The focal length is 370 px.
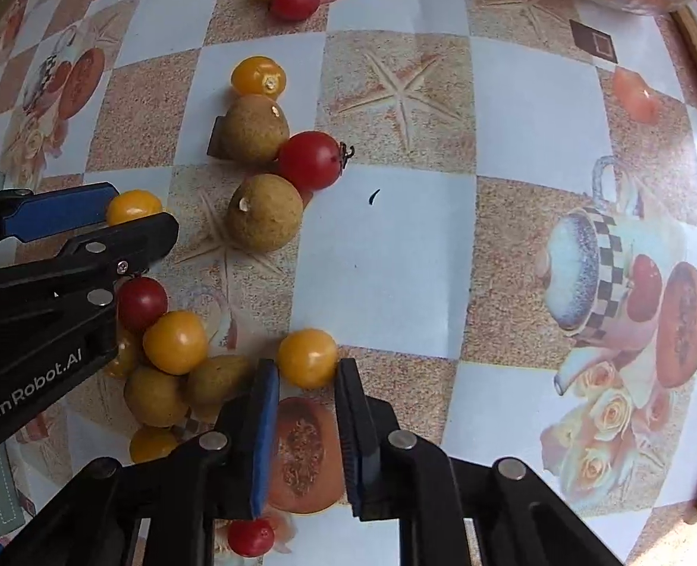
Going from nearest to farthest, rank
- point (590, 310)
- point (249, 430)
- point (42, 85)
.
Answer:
point (249, 430) → point (590, 310) → point (42, 85)

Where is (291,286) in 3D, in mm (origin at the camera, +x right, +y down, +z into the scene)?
(-21, 1, 134)

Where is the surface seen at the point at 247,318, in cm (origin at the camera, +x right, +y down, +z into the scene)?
(-3.9, 1.4, 13.6)

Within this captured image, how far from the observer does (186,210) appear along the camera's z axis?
0.464 ft

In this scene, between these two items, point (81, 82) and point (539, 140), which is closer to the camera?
point (539, 140)

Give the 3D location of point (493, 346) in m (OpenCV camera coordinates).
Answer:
(0.052, 0.022, 0.122)

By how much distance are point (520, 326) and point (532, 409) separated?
0.032 meters

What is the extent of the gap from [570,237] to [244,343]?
132 millimetres

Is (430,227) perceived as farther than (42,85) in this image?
No

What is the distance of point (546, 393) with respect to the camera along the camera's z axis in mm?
118

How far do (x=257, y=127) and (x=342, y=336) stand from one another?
79mm

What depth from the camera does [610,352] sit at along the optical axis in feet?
0.377

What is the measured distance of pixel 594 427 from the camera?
0.115 metres

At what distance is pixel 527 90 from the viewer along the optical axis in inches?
4.80

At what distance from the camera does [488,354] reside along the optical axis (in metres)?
0.123

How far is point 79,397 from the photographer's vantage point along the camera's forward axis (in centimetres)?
14.9

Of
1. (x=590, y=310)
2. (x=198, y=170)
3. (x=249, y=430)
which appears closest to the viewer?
(x=249, y=430)

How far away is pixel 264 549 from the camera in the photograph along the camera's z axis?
11.9cm

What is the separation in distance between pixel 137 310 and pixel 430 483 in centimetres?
11.9

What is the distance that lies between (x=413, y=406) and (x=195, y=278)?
0.099m

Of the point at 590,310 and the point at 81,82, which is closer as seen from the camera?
the point at 590,310

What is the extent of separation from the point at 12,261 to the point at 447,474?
0.847 feet

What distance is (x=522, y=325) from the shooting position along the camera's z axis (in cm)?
12.1
